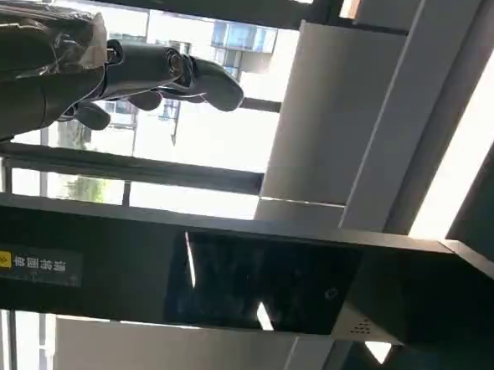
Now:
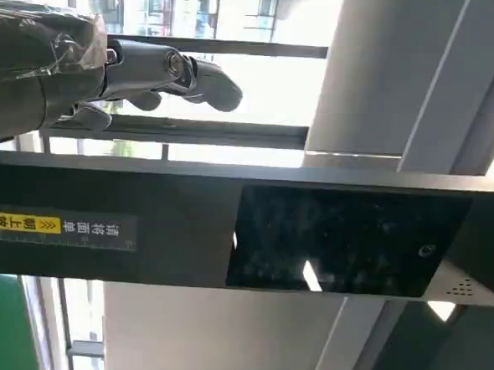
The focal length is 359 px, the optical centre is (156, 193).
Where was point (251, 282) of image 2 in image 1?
[185, 318]
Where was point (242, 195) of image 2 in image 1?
[176, 240]
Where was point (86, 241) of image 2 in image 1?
[35, 275]
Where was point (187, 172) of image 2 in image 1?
[134, 218]
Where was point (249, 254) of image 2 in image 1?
[182, 293]
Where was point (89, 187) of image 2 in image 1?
[41, 226]
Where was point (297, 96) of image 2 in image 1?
[254, 145]
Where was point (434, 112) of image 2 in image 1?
[373, 168]
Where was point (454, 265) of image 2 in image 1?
[354, 307]
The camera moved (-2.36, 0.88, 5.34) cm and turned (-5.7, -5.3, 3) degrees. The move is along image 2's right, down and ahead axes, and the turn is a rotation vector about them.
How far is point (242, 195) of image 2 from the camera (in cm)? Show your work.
Match in image 1: (176, 240)
Lens distortion: small
Corrected for the turn = (176, 240) rotated by (5.7, 5.3, -3) degrees = (211, 202)
Parallax in x = 211 - 242 = -31 px
Pixels from centre = 211 - 156 = 55 px
Depth = (focal length * move right - pixels from centre * move ahead) / parallax = (359 * (-2.36) - 55 * 5.34) / (-31) = (-847.24 - 293.7) / (-31) = -1140.94 / (-31) = 36.8 cm
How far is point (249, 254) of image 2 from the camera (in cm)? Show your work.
Match in image 1: (182, 293)
Lens distortion: small
Corrected for the turn = (182, 293) rotated by (5.7, 5.3, -3) degrees = (219, 254)
Parallax in x = 219 - 249 = -30 px
Pixels from centre = 219 - 156 = 63 px
Depth = (focal length * move right - pixels from centre * move ahead) / parallax = (359 * (-2.36) - 63 * 5.34) / (-30) = (-847.24 - 336.42) / (-30) = -1183.66 / (-30) = 39.5 cm
